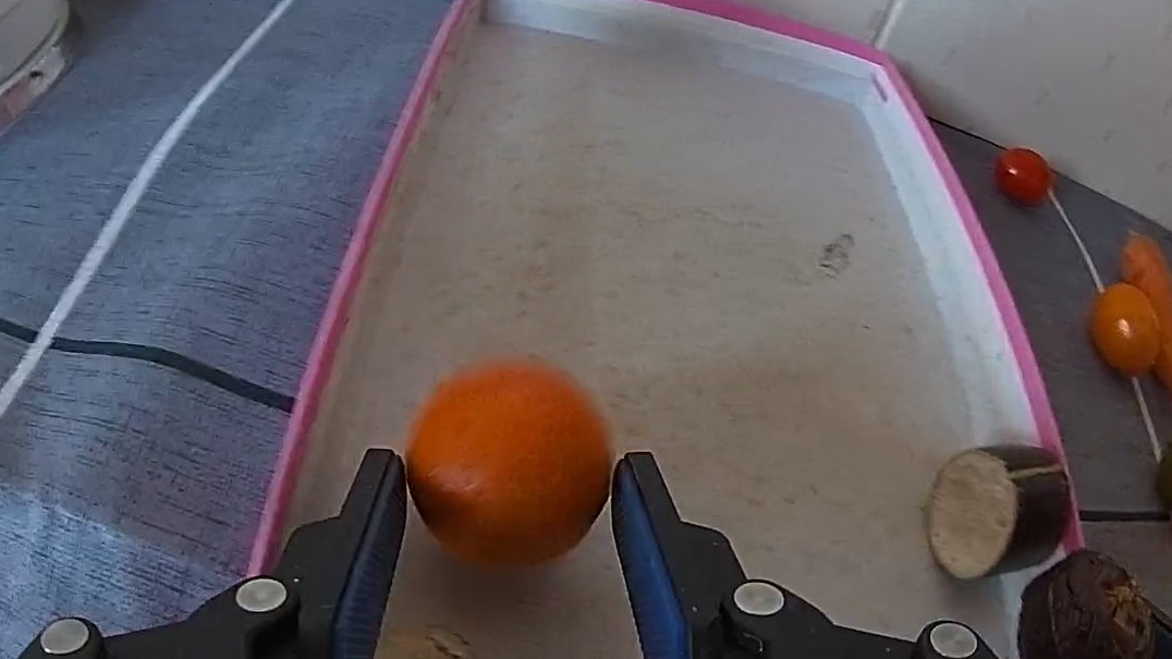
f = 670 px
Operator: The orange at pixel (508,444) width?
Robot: ~0.035 m
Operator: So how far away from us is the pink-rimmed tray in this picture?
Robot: ~0.213 m
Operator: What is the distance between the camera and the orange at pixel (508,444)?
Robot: ~0.102 m
